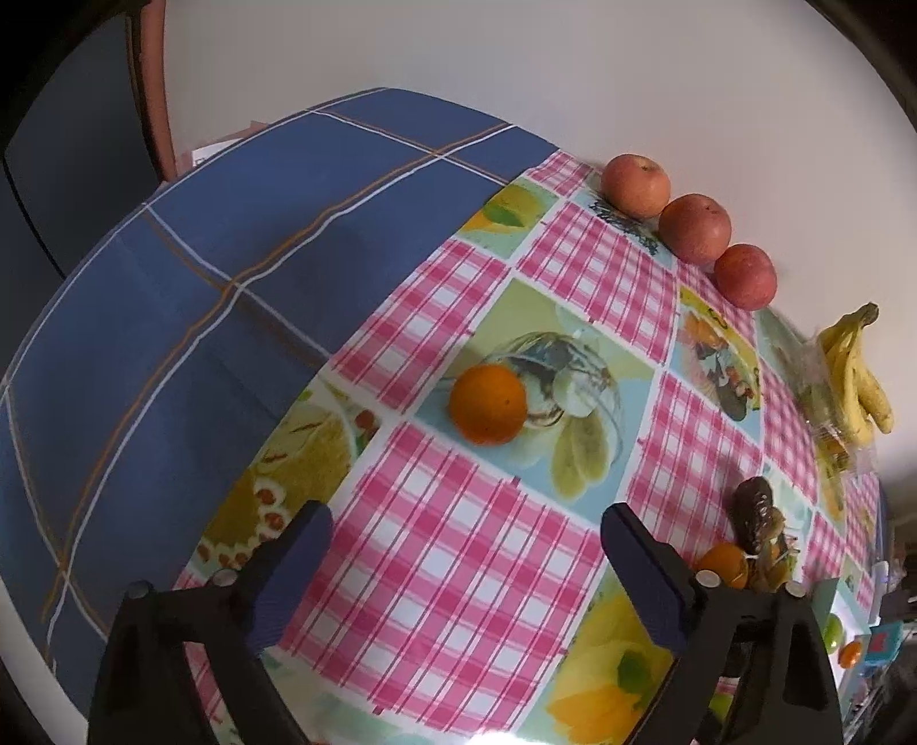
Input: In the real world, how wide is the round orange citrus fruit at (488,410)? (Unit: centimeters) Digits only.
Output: 3.4
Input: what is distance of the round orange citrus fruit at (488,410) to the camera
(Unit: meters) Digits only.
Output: 0.148
